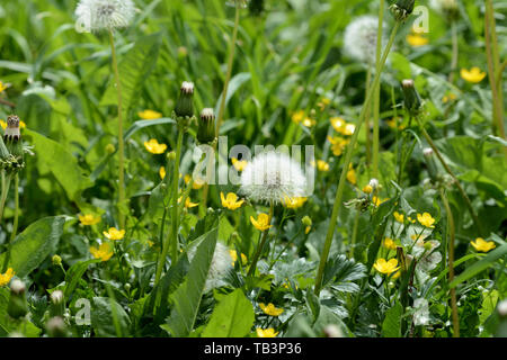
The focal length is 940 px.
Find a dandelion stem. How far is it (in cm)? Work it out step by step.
Position in the image: (348, 161)
Opposite edges: (314, 291), (398, 21)
Size in pixels = sqrt((398 - 314)**2 + (291 - 21)**2) = 283 px
Physical size ~ 19.0 cm
Distance from the camera = focal length * physical size / size in pixels = 940 * 19.0 / 283 = 63.1 cm
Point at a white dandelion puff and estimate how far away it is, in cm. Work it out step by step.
Position in the image: (273, 178)
Opposite edges: (241, 179), (305, 178)
Size in pixels = sqrt((305 - 241)**2 + (179 - 178)**2) = 64 px
Physical size ~ 4.7 cm
Distance from the camera = focal length * physical size / size in pixels = 940 * 4.7 / 64 = 69.0 cm
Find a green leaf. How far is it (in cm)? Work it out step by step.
Position in the image: (192, 288)
Opposite edges: (175, 335), (215, 227)
Size in pixels = sqrt((215 - 175)**2 + (335 - 227)**2) = 115 px
Physical size ~ 7.4 cm
Distance from the camera = focal length * physical size / size in pixels = 940 * 7.4 / 115 = 60.5 cm
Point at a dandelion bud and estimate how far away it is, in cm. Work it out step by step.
Position in the image: (17, 299)
Opposite edges: (17, 279), (17, 317)
Size in pixels = 317 - 279 = 38 px
Physical size ~ 2.3 cm
Distance from the camera = focal length * physical size / size in pixels = 940 * 2.3 / 38 = 56.9 cm
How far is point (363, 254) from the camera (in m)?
0.68
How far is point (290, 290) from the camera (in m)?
0.65
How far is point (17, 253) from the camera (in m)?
0.69
